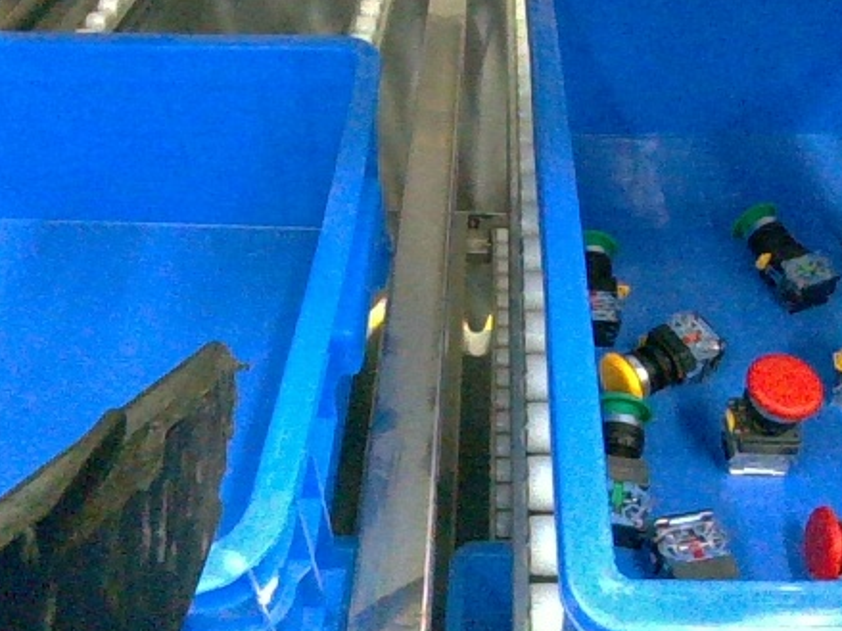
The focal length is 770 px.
To line up with the metal roller rack located at (436, 213), the gripper must shift left.
From the lens, the metal roller rack located at (436, 213) is about 55 centimetres away.
